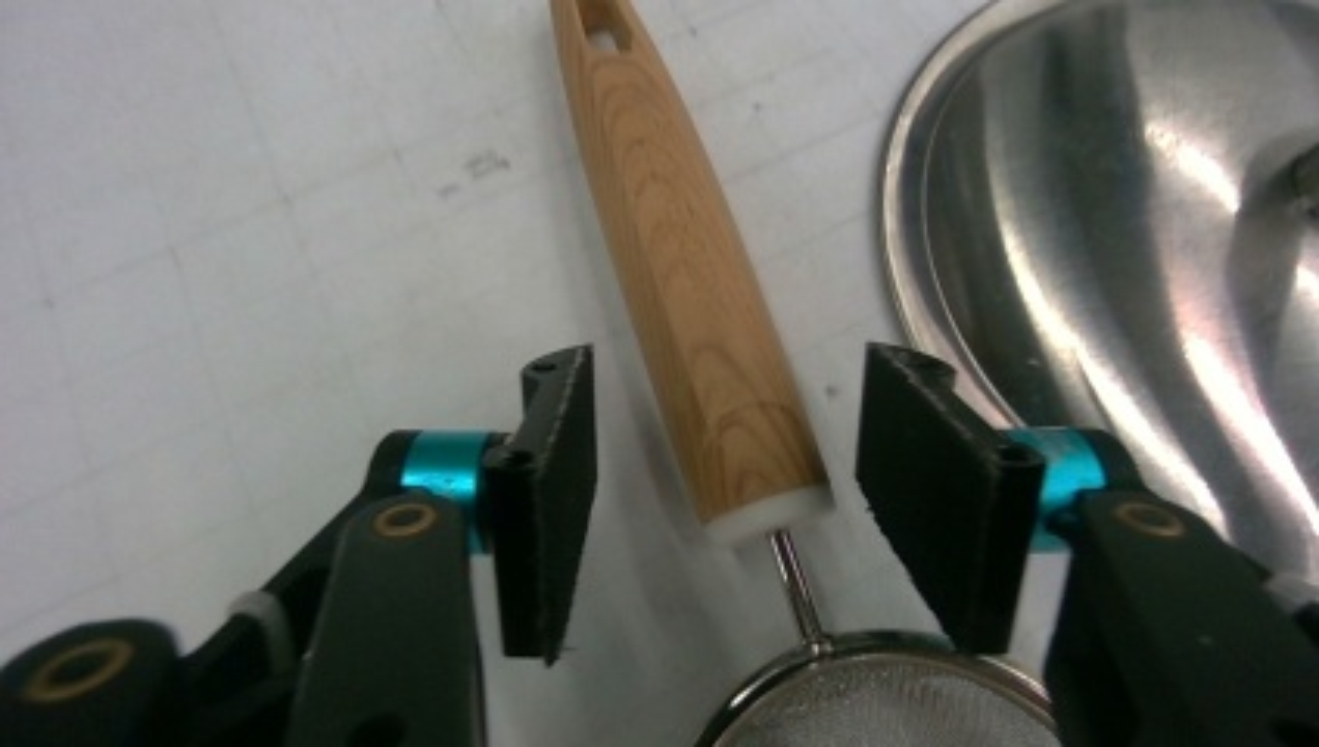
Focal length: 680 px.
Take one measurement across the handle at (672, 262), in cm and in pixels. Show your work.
Actual size: about 2.1 cm
Edge pixels: (621, 280), (738, 239)
Size in pixels = sqrt((738 - 621)^2 + (280 - 239)^2) = 124 px
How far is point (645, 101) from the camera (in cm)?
12.2
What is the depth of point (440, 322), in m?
0.13
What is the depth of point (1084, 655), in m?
0.06
